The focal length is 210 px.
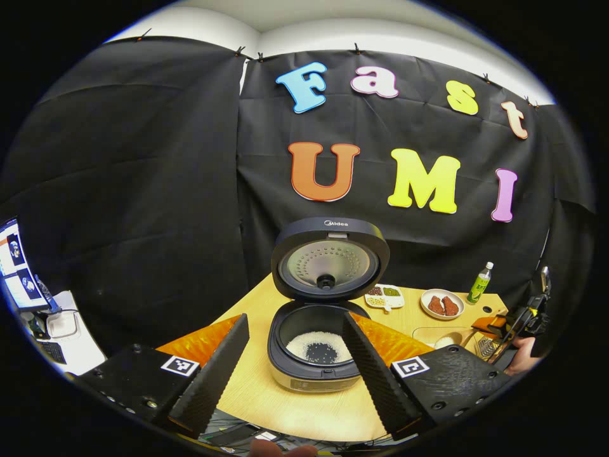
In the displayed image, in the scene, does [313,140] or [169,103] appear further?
[313,140]

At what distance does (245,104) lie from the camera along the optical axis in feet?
2.66

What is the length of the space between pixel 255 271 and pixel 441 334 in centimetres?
91.8

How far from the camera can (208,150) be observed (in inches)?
29.27

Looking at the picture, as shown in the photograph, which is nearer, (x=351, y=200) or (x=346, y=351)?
(x=346, y=351)

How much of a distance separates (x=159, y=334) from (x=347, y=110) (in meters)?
1.42

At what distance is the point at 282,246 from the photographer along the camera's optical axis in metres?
0.32

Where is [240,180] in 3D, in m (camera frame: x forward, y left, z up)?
(0.921, 0.311, 0.264)

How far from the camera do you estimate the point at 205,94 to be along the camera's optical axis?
0.62m

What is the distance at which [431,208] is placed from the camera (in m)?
0.75

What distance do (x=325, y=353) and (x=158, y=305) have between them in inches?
28.68

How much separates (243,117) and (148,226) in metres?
0.72

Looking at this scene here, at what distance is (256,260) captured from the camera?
1.02 m

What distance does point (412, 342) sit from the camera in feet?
0.28

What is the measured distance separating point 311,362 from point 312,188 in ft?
2.44

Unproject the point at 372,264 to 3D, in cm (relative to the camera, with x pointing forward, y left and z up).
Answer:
(35.4, -12.6, -7.6)

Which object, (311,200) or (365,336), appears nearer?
(365,336)

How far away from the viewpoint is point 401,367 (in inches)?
2.35

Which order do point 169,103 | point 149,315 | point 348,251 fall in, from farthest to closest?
point 149,315 > point 169,103 > point 348,251

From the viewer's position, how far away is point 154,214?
60.6 cm

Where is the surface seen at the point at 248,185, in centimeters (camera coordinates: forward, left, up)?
(91.2, 26.5, 23.4)

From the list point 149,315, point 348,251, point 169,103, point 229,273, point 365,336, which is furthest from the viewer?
point 229,273

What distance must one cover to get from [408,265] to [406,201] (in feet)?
1.07
